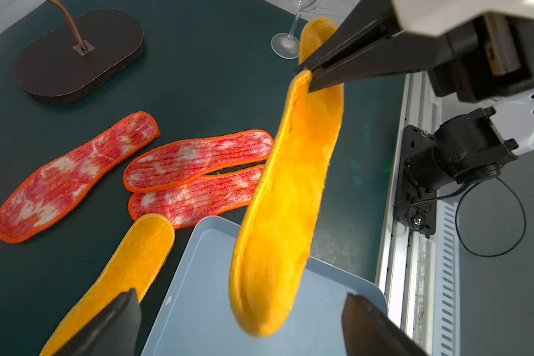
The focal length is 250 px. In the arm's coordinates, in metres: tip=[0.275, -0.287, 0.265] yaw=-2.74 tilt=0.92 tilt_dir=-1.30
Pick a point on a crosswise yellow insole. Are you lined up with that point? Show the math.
Crosswise yellow insole: pixel (271, 250)
Where the gripper would land if lowered straight down: (231, 305)
Error right in the picture ≈ 0.022 m
Error up in the picture ≈ 0.026 m
Picture right, in the arm's axes = (cos(yaw), sin(yaw)) = (cos(-2.74), sin(-2.74)) = (-0.920, -0.391)
Picture up, in the arm's axes = (-sin(yaw), cos(yaw)) = (0.391, -0.920)
Move = error right * picture right + error up * picture up = 0.022 * (-0.920, -0.391) + 0.026 * (0.391, -0.920) = (-0.010, -0.033) m
Target = tip + move = (0.275, -0.287) + (-0.010, -0.033) = (0.265, -0.320) m
Distance to move = sqrt((-0.010)^2 + (-0.033)^2) = 0.034 m
Lined up (within 0.02 m)? 0.034 >= 0.02, so no
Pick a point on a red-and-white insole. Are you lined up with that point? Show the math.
Red-and-white insole: pixel (59, 184)
Where the gripper would land if lowered straight down: (231, 305)
Error right in the picture ≈ -0.212 m
Error up in the picture ≈ 0.133 m
Picture right, in the arm's axes = (cos(yaw), sin(yaw)) = (cos(-2.74), sin(-2.74)) = (-0.920, -0.391)
Picture up, in the arm's axes = (-sin(yaw), cos(yaw)) = (0.391, -0.920)
Move = error right * picture right + error up * picture up = -0.212 * (-0.920, -0.391) + 0.133 * (0.391, -0.920) = (0.247, -0.039) m
Target = tip + move = (0.275, -0.287) + (0.247, -0.039) = (0.522, -0.326) m
Distance to move = sqrt(0.247^2 + (-0.039)^2) = 0.250 m
Lined up (within 0.02 m)? 0.250 >= 0.02, so no
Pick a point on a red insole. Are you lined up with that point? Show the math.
Red insole: pixel (169, 166)
Where the gripper would land if lowered straight down: (231, 305)
Error right in the picture ≈ -0.070 m
Error up in the picture ≈ 0.169 m
Picture right, in the arm's axes = (cos(yaw), sin(yaw)) = (cos(-2.74), sin(-2.74)) = (-0.920, -0.391)
Picture up, in the arm's axes = (-sin(yaw), cos(yaw)) = (0.391, -0.920)
Move = error right * picture right + error up * picture up = -0.070 * (-0.920, -0.391) + 0.169 * (0.391, -0.920) = (0.130, -0.128) m
Target = tip + move = (0.275, -0.287) + (0.130, -0.128) = (0.405, -0.415) m
Distance to move = sqrt(0.130^2 + (-0.128)^2) = 0.182 m
Lined up (within 0.02 m)? 0.182 >= 0.02, so no
